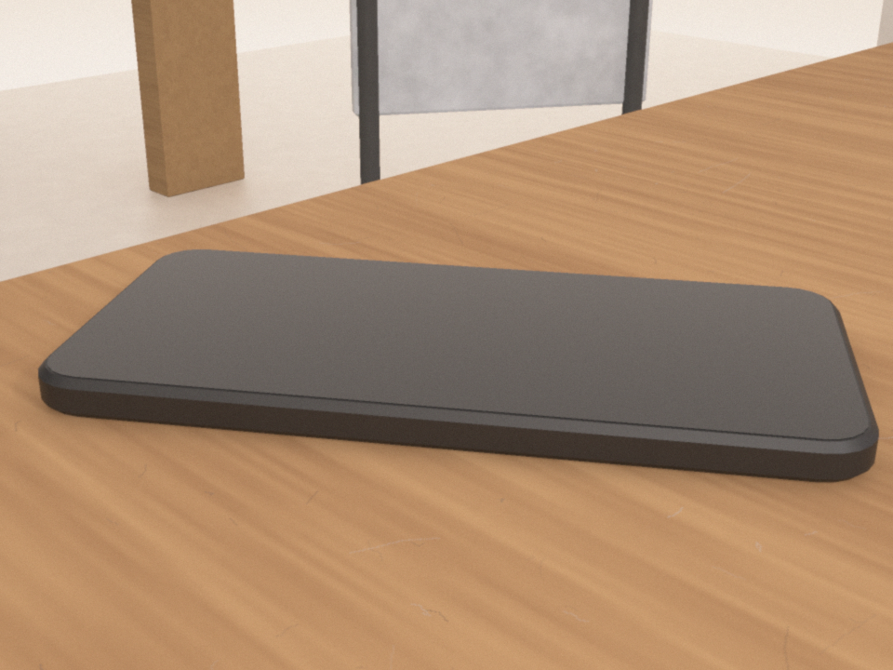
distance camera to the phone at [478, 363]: 0.232 m
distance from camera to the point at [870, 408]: 0.218 m
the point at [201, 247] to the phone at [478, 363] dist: 0.113 m
